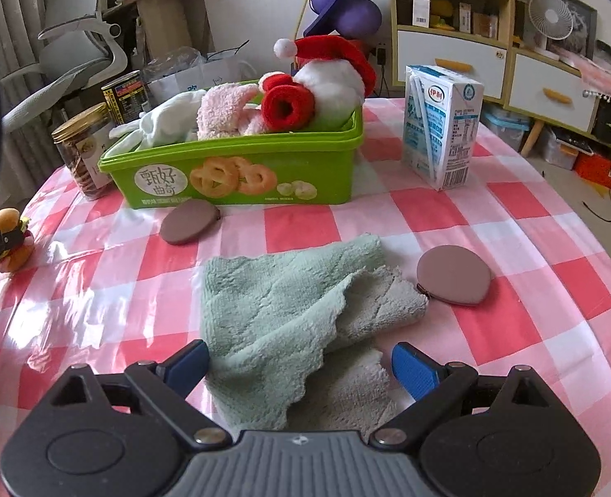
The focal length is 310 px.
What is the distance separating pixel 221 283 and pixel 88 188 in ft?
0.937

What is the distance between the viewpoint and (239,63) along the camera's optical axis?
3.376 ft

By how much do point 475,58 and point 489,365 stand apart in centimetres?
99.2

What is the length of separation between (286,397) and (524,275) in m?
0.185

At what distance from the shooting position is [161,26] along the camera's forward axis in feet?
3.111

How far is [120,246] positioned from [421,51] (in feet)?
3.202

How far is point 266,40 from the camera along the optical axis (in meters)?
1.106

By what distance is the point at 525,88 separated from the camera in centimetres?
72.1

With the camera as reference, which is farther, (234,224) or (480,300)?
(234,224)

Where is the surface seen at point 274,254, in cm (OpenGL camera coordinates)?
(-2.1, -0.4, -21.0)

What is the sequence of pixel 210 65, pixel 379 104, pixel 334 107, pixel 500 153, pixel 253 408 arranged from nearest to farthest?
pixel 253 408
pixel 334 107
pixel 500 153
pixel 379 104
pixel 210 65

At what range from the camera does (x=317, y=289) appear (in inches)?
6.84

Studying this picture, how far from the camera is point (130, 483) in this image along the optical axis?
0.112ft

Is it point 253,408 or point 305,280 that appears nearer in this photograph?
point 253,408

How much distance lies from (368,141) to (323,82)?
0.136 metres

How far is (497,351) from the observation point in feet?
0.483

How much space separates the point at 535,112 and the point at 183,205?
1.124m

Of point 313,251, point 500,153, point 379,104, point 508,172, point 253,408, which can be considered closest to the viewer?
point 253,408

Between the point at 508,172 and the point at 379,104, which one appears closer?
the point at 508,172

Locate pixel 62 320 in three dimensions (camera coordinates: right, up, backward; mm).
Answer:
(-205, -56, -194)

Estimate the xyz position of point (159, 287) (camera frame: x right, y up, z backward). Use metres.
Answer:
(-0.108, -0.027, -0.208)

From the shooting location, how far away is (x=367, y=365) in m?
0.141

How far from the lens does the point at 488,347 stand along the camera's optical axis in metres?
0.150
